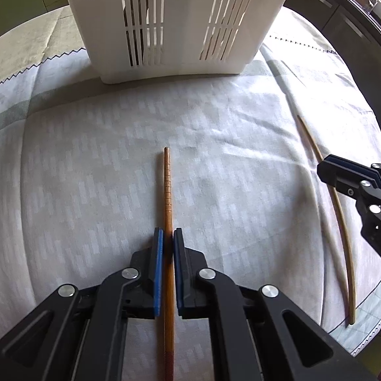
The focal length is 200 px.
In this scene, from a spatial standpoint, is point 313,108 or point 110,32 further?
point 313,108

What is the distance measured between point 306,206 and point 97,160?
0.168 meters

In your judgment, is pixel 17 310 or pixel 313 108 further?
pixel 313 108

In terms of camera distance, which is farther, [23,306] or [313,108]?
[313,108]

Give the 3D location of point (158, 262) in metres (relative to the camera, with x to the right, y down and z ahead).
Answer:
(-0.014, 0.033, 0.089)

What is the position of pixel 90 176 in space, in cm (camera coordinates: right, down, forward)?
(-6.9, -0.9, 12.8)

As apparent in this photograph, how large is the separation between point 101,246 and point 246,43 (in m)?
0.184

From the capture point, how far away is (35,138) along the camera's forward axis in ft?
0.412

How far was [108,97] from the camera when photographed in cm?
14.1

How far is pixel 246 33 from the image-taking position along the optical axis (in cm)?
11.1

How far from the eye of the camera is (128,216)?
0.128 meters

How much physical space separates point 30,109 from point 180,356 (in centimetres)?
24.2

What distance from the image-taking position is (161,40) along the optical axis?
10.9 centimetres

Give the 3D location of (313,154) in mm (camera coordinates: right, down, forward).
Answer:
(114, -31, 160)

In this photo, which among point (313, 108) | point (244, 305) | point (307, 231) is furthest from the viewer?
point (313, 108)

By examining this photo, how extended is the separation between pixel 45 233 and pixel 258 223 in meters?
0.155

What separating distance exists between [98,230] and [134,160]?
5.4 cm

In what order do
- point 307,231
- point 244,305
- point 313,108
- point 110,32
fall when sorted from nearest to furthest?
point 244,305, point 110,32, point 307,231, point 313,108

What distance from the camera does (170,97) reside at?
14.9 cm

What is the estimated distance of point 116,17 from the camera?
79mm

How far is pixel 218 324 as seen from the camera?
0.183 ft

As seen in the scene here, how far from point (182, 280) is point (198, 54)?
15.1cm

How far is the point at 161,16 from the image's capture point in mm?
87
